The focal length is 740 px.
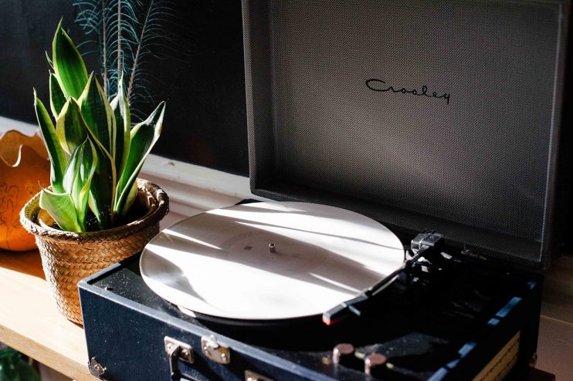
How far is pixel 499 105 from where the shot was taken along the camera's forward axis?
877 millimetres

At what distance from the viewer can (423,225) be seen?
38.2 inches

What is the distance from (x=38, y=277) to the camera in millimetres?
1169

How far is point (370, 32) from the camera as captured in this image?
37.4 inches

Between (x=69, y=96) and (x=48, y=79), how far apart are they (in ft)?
1.79

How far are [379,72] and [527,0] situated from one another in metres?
0.23

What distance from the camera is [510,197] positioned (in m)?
0.91

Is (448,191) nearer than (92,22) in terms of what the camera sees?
Yes

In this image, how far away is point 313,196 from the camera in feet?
3.53

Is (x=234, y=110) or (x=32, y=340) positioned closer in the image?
(x=32, y=340)

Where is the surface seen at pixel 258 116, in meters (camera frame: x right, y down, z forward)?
(-0.04, -0.11, 1.06)

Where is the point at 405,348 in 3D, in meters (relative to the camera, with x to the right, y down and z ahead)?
(0.11, 0.15, 0.71)

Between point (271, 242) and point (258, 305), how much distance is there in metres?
0.15

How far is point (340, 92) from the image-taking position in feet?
3.32

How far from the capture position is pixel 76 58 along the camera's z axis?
986 mm

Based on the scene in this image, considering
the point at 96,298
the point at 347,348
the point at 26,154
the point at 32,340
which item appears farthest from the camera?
the point at 26,154

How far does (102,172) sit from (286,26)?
320 mm

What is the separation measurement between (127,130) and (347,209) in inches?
12.6

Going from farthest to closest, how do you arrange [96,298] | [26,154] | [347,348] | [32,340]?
[26,154]
[32,340]
[96,298]
[347,348]

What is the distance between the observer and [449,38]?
0.89m

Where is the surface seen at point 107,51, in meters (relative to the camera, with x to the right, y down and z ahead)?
(-0.32, -0.25, 1.33)

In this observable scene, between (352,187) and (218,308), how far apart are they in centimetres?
37
